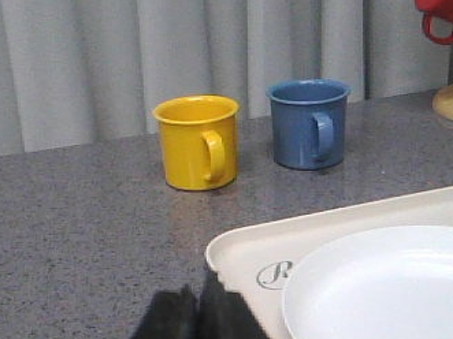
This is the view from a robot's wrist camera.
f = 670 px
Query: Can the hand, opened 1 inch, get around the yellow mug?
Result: No
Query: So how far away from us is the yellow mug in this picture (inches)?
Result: 23 inches
